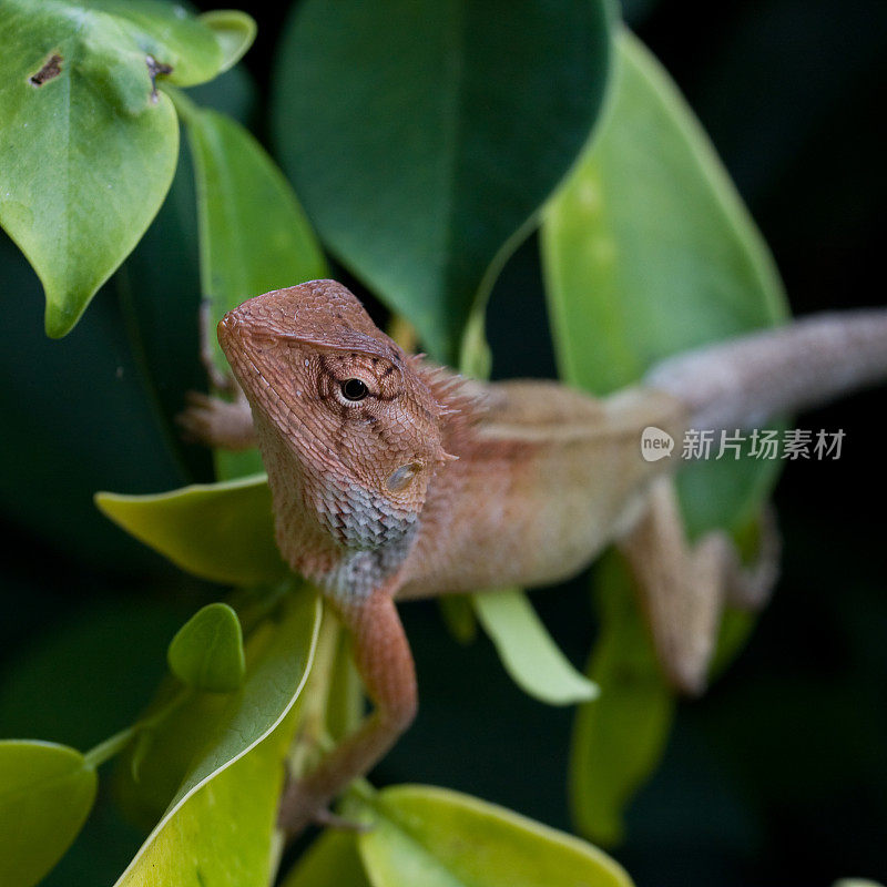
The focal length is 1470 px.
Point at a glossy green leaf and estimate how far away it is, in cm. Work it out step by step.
Location: (658, 264)
Edge pixels: (622, 33), (706, 526)
Span in the image = √((706 − 622)² + (526 − 33)²) = 500 px
Actual span ≈ 6.5 cm
Depth = focal length × actual span ÷ span in the image = 1470 × 6.5 ÷ 500 = 19.1 cm
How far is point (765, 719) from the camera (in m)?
0.230
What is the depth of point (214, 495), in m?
0.129
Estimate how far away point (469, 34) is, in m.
0.158
